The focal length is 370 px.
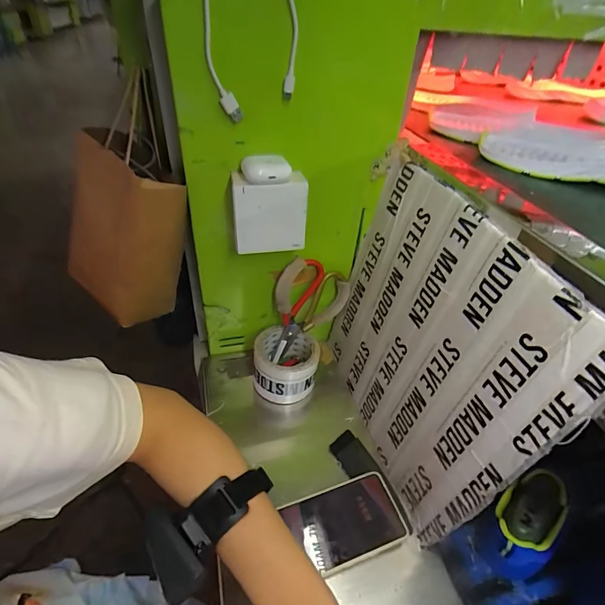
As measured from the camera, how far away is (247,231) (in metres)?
0.446

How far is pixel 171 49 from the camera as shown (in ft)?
1.136

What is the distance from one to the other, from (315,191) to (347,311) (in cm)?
19.0

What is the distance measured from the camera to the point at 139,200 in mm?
423

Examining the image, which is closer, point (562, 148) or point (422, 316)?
point (422, 316)

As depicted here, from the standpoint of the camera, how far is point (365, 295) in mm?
541

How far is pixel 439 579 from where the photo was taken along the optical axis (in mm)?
404

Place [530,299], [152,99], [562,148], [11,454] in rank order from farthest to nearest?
[562,148] → [152,99] → [530,299] → [11,454]

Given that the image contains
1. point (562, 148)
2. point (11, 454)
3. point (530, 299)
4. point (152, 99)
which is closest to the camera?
point (11, 454)

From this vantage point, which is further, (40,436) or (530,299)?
(530,299)

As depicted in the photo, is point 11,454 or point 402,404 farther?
point 402,404

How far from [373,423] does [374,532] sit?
138 millimetres

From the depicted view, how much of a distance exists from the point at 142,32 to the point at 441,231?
36.9 cm

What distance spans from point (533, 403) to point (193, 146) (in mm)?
406

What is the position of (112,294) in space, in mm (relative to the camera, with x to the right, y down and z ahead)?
(-258, -11, 503)

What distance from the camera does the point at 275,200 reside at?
1.407 ft

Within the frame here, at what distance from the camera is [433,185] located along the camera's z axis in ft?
1.328

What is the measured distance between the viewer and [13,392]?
0.223 m

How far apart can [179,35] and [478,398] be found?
0.430m

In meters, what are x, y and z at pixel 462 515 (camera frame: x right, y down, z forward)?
(0.158, 0.210, 0.367)

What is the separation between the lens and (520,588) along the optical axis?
16.95 inches

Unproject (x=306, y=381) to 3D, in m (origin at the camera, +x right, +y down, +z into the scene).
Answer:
(0.006, 0.117, 0.550)

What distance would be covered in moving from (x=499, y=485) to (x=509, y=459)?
0.030 meters
